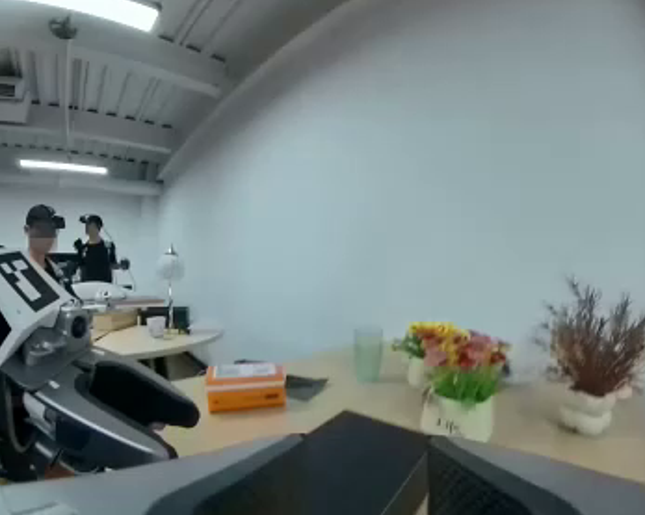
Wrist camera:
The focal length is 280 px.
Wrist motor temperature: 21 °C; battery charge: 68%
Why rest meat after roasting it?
Resting lets the juices settle, so the meat stays moist when it is cut.
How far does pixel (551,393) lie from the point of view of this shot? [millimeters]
About 493 mm.
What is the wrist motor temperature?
21 °C
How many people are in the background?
There are two people in the background.
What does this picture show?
A robot's gripper is in a white-walled room, near a table with potted flowers, a dried plant, a greenish glass and an orange package, with people in the background.
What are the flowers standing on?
A light wooden table
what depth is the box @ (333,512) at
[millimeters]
About 162 mm.
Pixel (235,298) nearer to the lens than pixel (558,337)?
No.
